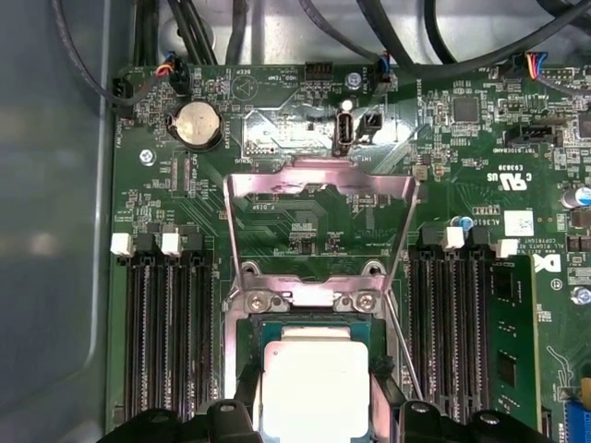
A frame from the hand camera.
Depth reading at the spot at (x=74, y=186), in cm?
14.3 centimeters

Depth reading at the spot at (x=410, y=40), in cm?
18.6 centimeters

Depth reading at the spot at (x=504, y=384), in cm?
14.6 centimeters

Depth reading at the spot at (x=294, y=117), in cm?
17.0 centimeters

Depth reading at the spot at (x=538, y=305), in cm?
16.3 centimeters

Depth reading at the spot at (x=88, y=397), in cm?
15.1 centimeters

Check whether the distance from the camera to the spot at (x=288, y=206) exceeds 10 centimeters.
yes

